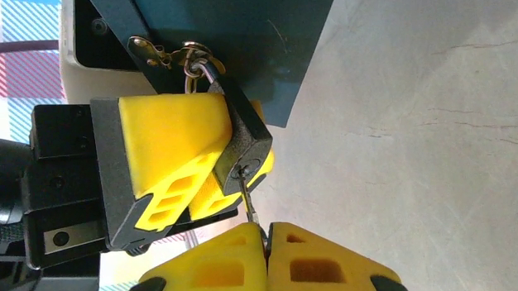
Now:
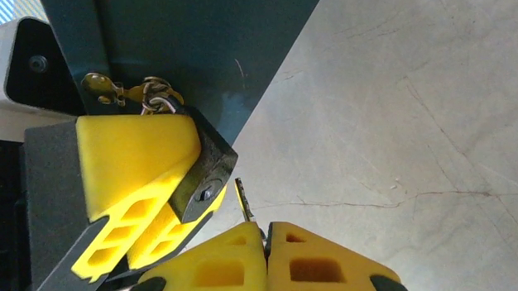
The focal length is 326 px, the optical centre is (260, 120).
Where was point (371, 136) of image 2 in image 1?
[471, 259]
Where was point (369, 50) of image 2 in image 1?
[484, 152]
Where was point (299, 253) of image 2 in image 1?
on the gripper
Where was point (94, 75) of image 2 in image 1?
moved
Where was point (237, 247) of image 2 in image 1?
on the gripper
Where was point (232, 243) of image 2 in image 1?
on the gripper
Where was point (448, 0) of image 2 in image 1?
out of view
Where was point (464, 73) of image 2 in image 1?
out of view
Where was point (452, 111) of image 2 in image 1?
out of view
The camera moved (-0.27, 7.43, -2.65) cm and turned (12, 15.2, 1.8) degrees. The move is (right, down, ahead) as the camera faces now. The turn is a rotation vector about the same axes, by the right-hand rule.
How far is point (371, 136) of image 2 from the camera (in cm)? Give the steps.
Same point in image 1: (471, 259)
Lens distortion: small
Corrected for the turn = (471, 259) rotated by (-12, -15.2, -1.8) degrees = (384, 318)
Disparity in y = 318 − 136 = 182 px
Pixels from centre = 318 − 120 = 198 px
Depth = (focal length × move down − pixels from centre × move ahead) / disparity = (326 × 7.43 − 198 × (-2.65)) / 182 = (2422.18 − (-524.7)) / 182 = 2946.88 / 182 = 16.2 cm
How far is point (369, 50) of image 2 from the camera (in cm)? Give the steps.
Same point in image 1: (484, 152)
Lens distortion: small
Corrected for the turn = (484, 152) rotated by (-12, -15.2, -1.8) degrees = (381, 209)
Disparity in y = 209 − 50 = 159 px
Pixels from centre = 209 − 120 = 89 px
Depth = (focal length × move down − pixels from centre × move ahead) / disparity = (326 × 7.43 − 89 × (-2.65)) / 159 = (2422.18 − (-235.85)) / 159 = 2658.03 / 159 = 16.7 cm
